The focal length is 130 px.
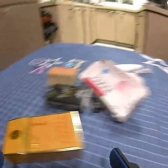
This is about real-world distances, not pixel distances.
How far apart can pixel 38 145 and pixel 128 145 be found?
11.5 centimetres

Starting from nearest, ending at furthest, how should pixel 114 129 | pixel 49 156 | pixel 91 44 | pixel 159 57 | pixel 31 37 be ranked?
pixel 49 156
pixel 114 129
pixel 31 37
pixel 159 57
pixel 91 44

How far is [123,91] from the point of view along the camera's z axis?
19.1 cm

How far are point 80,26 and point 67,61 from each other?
1.548 meters

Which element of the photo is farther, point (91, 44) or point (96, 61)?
point (91, 44)

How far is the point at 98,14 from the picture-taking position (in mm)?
2387

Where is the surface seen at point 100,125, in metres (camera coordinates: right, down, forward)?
(0.025, 0.059, 0.184)

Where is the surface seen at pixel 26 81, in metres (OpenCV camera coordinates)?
(-0.132, -0.010, 0.291)

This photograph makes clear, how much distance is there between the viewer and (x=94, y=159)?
13.7 centimetres

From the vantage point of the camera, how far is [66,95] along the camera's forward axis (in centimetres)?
21.1

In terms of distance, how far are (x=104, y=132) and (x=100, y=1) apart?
3.093m

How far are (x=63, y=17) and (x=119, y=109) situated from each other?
4.441 ft

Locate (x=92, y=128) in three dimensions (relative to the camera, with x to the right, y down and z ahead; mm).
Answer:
(13, 61, 179)

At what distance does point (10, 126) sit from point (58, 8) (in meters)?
1.317

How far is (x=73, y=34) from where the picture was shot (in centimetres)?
158.4

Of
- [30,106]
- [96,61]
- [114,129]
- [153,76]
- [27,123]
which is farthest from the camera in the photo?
[96,61]

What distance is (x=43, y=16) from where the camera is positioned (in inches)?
45.37

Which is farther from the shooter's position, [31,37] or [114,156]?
[31,37]

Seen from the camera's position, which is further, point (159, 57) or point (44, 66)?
point (159, 57)

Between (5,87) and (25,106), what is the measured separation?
10.0cm

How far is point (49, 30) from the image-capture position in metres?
1.171

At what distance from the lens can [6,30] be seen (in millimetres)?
614

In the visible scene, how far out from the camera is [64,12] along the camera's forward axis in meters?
1.288
